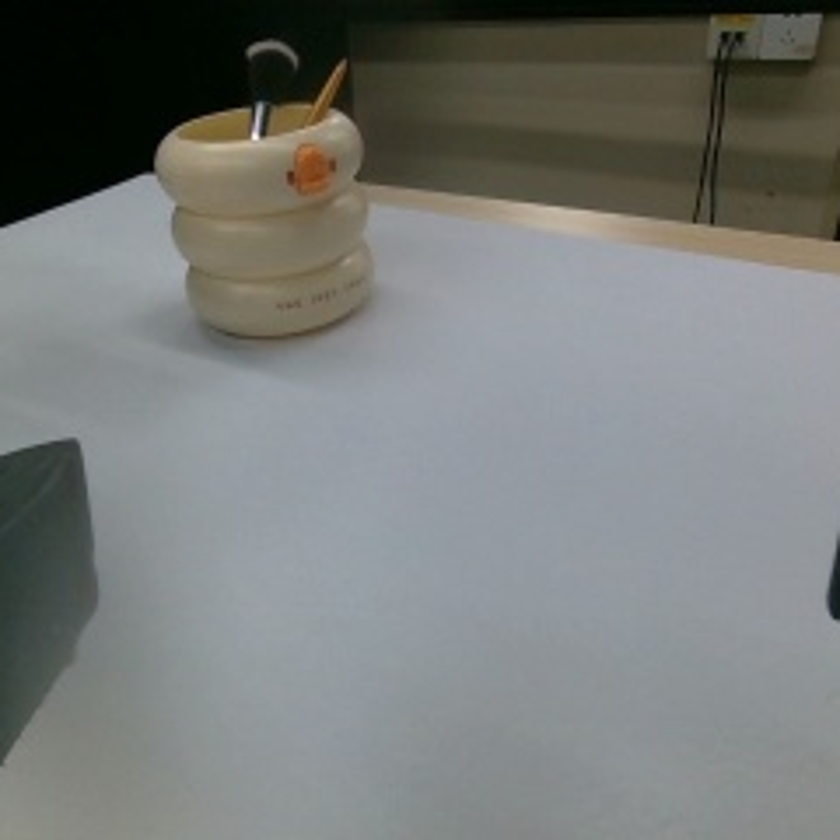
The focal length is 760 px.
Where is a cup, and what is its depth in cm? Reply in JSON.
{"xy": [264, 194], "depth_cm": 34.4}
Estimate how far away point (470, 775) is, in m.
0.18
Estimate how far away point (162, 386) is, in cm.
36.0
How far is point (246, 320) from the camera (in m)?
0.38
